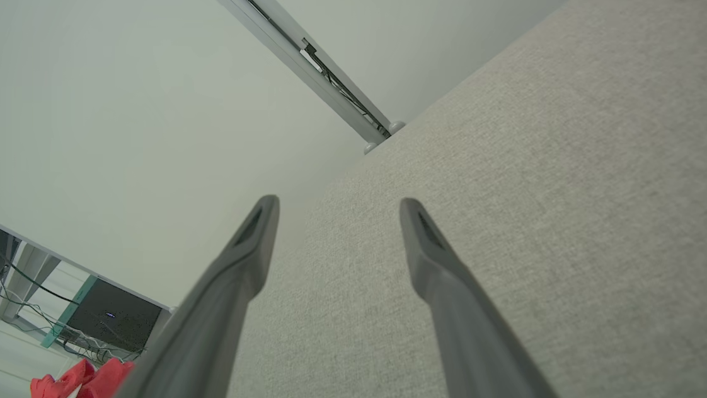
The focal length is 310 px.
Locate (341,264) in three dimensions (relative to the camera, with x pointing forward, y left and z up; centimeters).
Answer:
(28.5, 1.1, -5.9)

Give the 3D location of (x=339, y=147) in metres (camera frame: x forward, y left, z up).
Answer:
(0.716, 0.033, 0.121)

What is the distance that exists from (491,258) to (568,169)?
7.0 cm

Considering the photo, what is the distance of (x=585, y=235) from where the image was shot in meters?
0.16

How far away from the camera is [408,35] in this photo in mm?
576

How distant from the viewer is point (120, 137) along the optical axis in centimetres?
70.3

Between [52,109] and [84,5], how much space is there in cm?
26.9

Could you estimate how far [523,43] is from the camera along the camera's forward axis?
1.042 ft

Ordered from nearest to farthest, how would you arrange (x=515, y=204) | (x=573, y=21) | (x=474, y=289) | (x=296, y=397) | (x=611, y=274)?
(x=474, y=289) < (x=611, y=274) < (x=515, y=204) < (x=296, y=397) < (x=573, y=21)

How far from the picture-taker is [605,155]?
0.568ft

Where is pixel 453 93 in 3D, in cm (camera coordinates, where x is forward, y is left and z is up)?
(36.3, -11.7, 12.4)

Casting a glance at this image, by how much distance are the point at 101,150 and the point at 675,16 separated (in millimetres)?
985

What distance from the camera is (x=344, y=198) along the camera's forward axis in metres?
0.37

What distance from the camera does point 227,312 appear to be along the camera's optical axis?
0.226 ft

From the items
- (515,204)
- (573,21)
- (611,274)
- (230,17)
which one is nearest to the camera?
(611,274)

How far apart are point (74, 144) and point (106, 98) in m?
0.18

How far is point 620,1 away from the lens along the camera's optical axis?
0.795 feet

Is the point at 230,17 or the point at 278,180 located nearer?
the point at 230,17

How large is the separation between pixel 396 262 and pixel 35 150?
97.3 cm

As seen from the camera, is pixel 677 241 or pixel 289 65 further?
pixel 289 65

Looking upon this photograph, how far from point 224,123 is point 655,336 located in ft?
2.39

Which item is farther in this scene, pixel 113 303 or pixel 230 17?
pixel 113 303

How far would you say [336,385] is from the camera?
0.21 m
